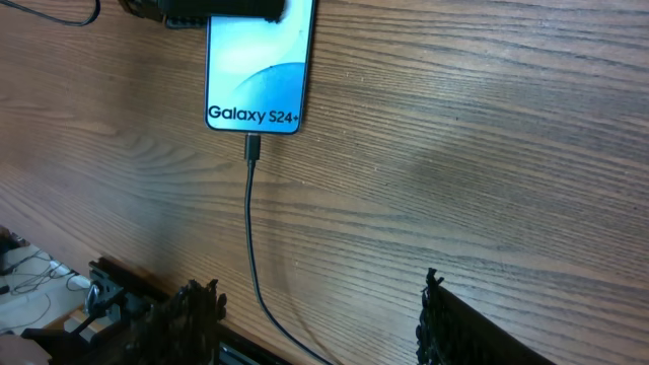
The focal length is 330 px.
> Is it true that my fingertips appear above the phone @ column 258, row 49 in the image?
No.
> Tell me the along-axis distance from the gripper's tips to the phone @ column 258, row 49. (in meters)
Looks like 0.212 meters.
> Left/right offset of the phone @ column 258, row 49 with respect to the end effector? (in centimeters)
From here, 5.3 centimeters left.
